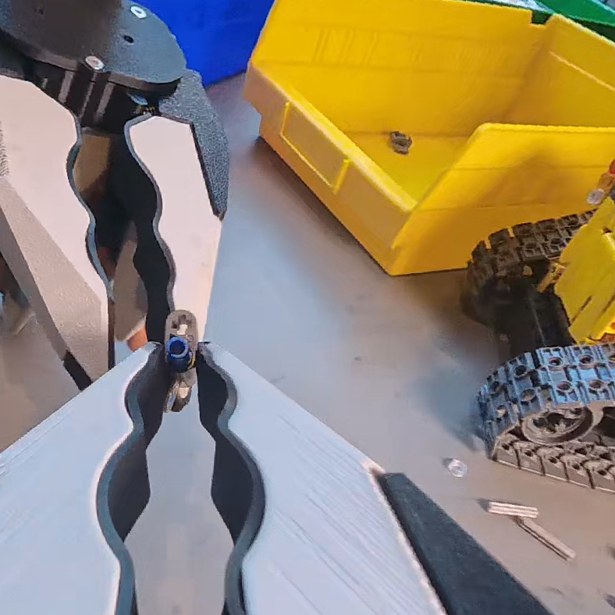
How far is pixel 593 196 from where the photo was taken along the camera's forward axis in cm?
36.2

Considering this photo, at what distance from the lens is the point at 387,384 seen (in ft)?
1.10

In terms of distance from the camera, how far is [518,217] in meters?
0.44

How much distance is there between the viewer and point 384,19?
1.761 feet

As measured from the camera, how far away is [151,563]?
208 mm

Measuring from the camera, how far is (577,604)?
10.33 inches

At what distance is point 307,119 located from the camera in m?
0.44
